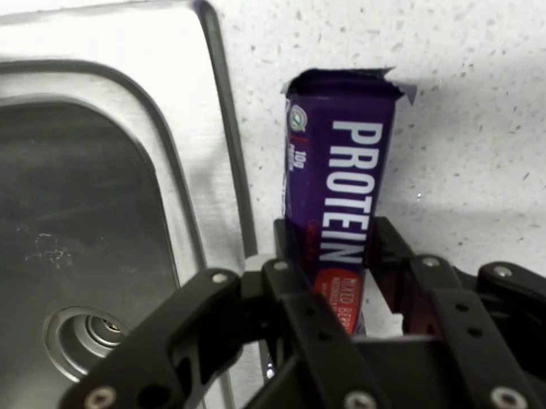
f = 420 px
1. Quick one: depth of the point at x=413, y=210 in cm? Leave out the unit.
21.0
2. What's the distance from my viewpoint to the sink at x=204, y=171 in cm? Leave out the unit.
21.0
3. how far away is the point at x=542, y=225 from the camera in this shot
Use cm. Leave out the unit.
20.6
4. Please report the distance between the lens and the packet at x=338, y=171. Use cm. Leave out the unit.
14.4
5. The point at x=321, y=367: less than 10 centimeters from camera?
Yes
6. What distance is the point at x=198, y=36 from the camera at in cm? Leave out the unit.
18.2
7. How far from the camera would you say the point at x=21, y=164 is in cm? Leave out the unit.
36.7
